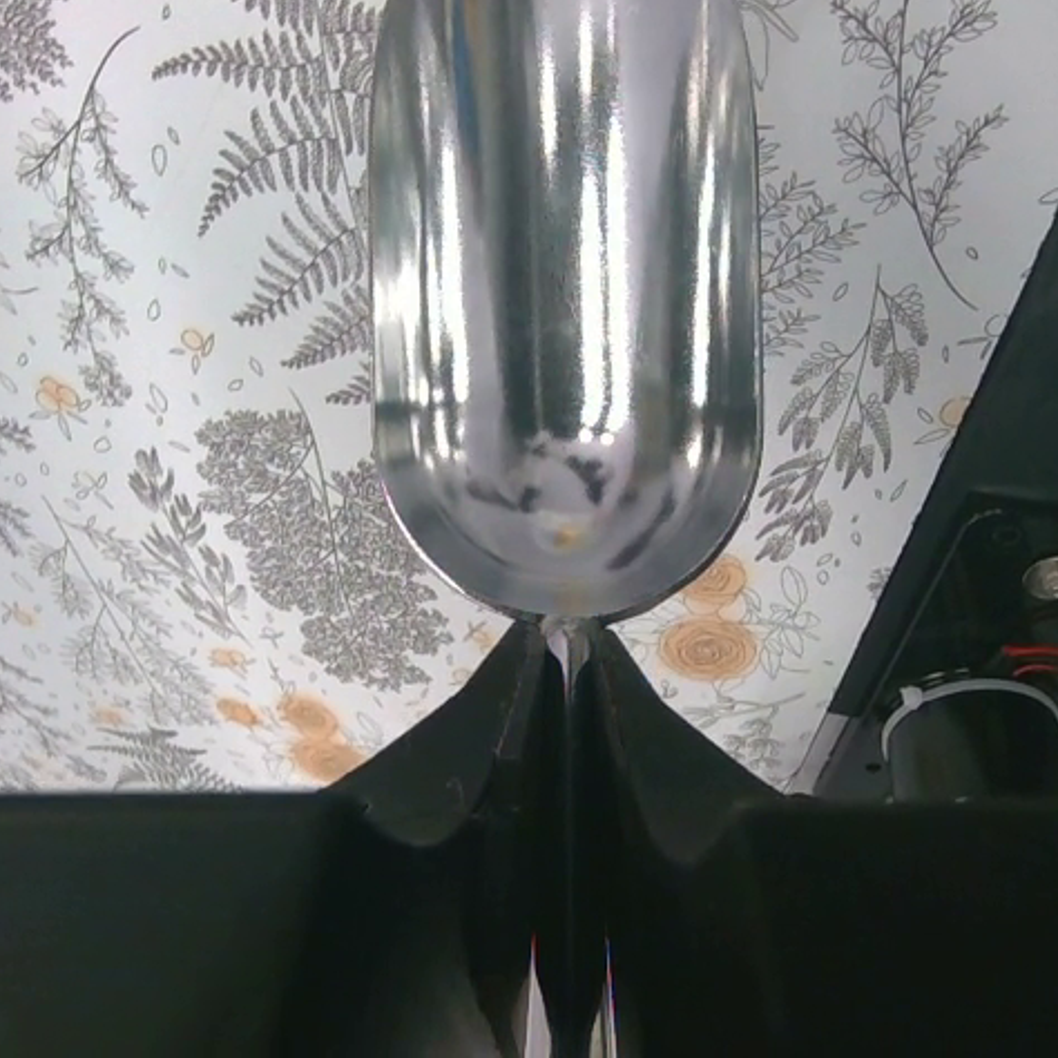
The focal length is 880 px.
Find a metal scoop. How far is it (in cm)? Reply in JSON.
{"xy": [561, 175], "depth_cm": 12.0}
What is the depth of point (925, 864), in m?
0.032
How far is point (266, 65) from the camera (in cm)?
22.0
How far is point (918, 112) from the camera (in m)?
0.205
